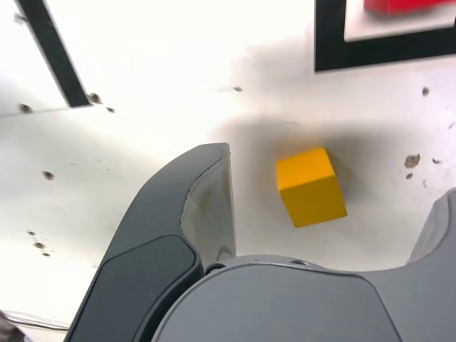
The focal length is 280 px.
[request] need width of the yellow cube located at (308, 184)
Roughly is fine.
[reply] Around 0.04 m, I'd say.
[request] Tell me the distance from the viewpoint to the yellow cube located at (308, 184). Roughly is fine.
[reply] About 0.19 m from the camera.
